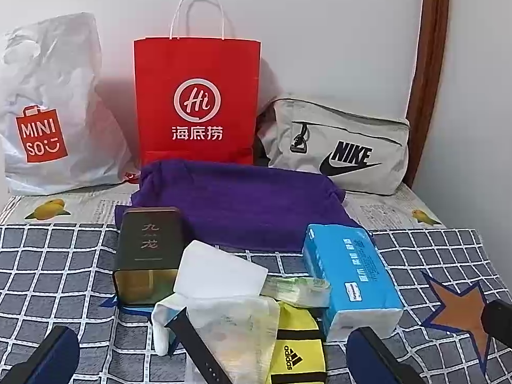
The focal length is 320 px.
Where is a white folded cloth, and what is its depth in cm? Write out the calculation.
Location: (219, 274)
Endpoints: (179, 267), (257, 295)
Span in pixels = sqrt((257 - 179)**2 + (295 - 267)**2) = 83 px
Physical span ~ 7.8 cm
Distance from the camera = focal length * physical span / span in pixels = 320 * 7.8 / 83 = 30.1 cm
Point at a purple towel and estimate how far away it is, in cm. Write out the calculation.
Location: (234, 202)
Endpoints: (130, 197), (349, 217)
Span in pixels = sqrt((349 - 130)**2 + (217 - 197)**2) = 220 px
Physical span ~ 35.3 cm
Distance from the camera = focal length * physical span / span in pixels = 320 * 35.3 / 220 = 51.3 cm
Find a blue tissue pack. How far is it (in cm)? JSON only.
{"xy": [351, 279], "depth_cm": 33.1}
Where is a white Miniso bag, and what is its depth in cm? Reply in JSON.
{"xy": [47, 110], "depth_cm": 43.4}
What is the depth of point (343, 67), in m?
0.649
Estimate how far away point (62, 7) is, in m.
0.482
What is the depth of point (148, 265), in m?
0.334
